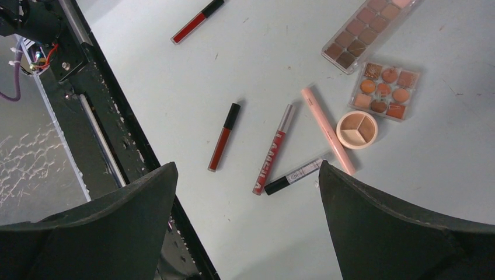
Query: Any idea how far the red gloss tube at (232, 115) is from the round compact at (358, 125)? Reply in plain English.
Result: It comes to 17.0 cm.
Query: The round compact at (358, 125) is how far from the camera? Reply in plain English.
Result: It's 31.9 cm away.
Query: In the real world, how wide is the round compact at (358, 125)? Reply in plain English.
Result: 5.0 cm, roughly.
